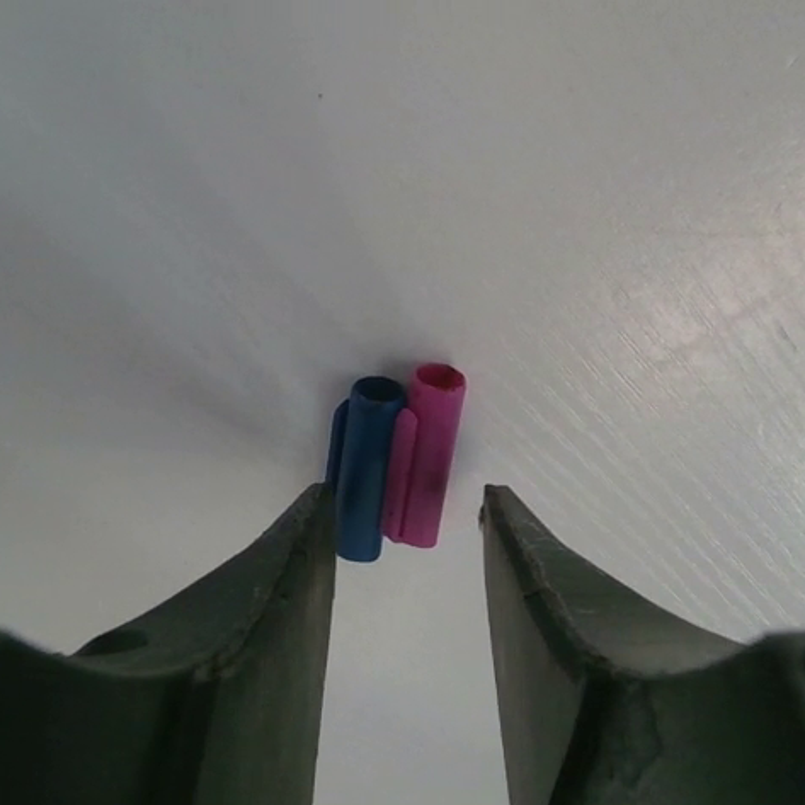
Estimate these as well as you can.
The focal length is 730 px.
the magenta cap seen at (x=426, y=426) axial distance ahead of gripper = 0.008 meters.
